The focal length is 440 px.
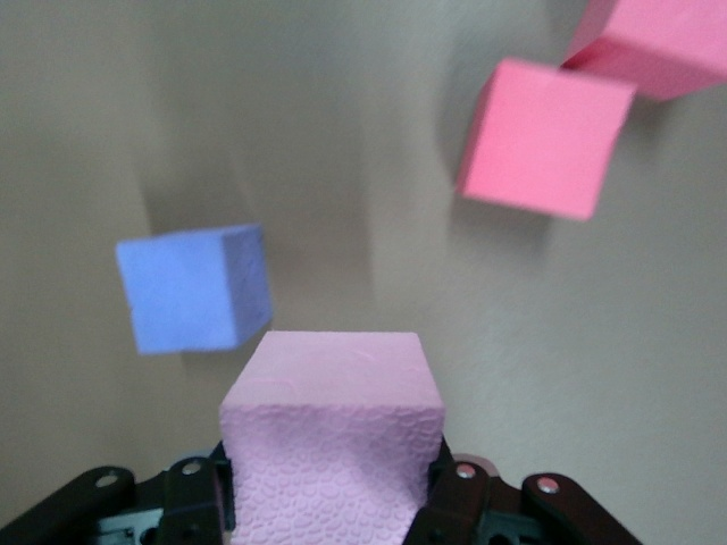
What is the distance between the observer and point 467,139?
0.256 metres

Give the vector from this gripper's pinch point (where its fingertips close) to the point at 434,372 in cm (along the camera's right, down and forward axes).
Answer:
(5.5, 0.1, 12.5)

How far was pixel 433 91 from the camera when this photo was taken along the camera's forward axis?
252 mm

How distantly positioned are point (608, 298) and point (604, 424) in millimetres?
85

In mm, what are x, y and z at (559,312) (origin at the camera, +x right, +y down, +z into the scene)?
(120, 22, 273)

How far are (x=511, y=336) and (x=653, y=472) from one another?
0.135m

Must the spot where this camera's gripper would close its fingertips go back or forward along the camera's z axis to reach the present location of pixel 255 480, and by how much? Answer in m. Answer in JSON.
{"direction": "back", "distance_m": 0.044}

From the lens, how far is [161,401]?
315 mm

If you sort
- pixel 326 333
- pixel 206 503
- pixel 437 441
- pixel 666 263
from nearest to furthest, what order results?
pixel 206 503, pixel 437 441, pixel 326 333, pixel 666 263

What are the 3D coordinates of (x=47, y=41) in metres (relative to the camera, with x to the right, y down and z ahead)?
(-0.196, -0.144, 0.268)

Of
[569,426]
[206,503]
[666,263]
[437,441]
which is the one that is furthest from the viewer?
[569,426]

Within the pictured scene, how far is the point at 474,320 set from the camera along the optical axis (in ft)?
0.916

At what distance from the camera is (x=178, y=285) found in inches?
9.14

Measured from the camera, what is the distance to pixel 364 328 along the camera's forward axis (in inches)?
11.32

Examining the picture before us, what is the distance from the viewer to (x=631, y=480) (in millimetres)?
292

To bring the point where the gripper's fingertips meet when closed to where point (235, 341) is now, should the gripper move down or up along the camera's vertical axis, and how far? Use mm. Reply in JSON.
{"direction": "up", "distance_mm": 28}

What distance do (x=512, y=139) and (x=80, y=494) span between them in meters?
0.200

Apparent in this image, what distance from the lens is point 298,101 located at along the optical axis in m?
0.261

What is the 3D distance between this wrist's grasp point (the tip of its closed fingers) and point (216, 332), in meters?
0.107

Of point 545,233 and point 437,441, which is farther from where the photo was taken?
point 545,233

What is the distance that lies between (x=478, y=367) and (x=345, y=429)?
0.187m

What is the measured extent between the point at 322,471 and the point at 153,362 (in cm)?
23.5

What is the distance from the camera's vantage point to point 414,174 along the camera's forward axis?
26.3 centimetres

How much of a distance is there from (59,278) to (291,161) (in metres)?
0.184

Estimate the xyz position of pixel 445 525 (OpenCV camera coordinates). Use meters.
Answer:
(0.016, 0.049, 0.086)

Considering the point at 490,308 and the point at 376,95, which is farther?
the point at 490,308

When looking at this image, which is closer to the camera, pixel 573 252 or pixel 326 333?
pixel 326 333
